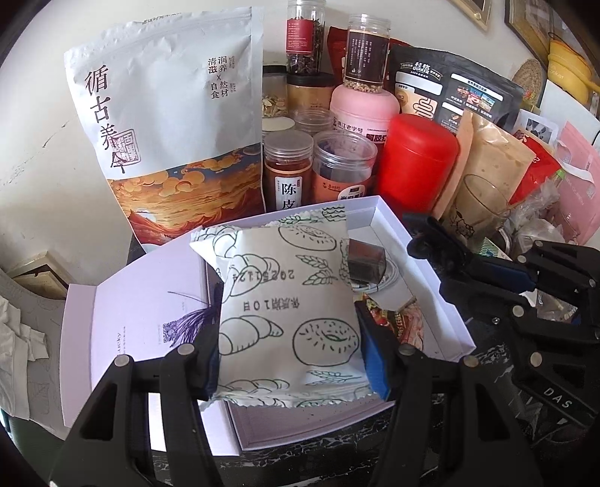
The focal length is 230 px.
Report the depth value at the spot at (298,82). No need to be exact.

The camera is 29 cm from the spot at (298,82).

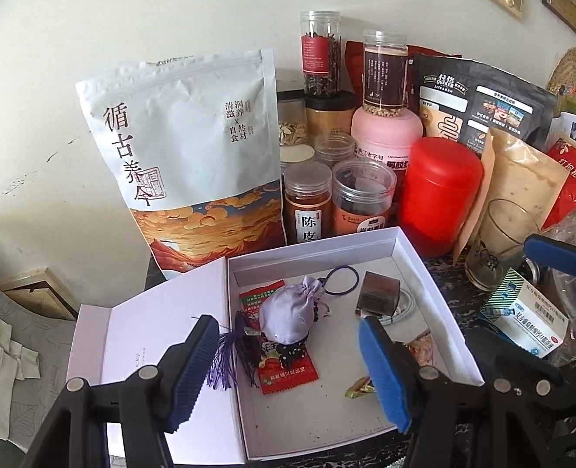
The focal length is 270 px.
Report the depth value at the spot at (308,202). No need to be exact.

The camera is 32 cm from the spot at (308,202).

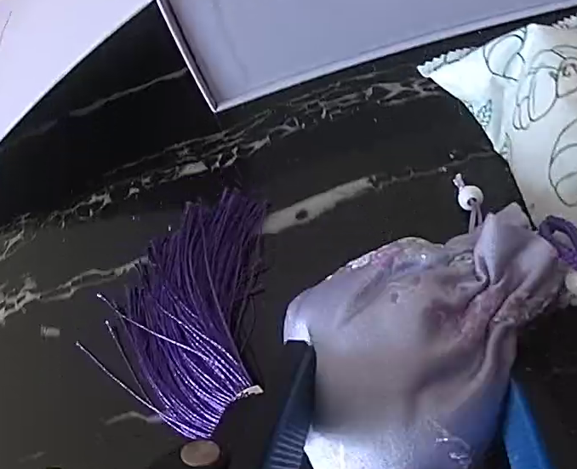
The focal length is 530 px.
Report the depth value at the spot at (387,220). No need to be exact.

The camera is 17 cm from the spot at (387,220).

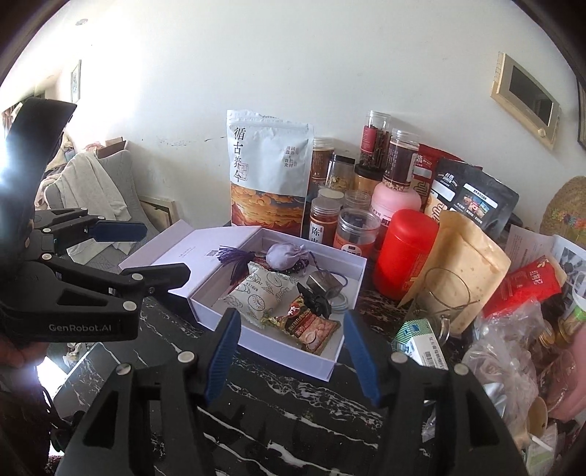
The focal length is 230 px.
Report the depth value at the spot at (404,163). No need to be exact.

The camera is 36 cm from the spot at (404,163).

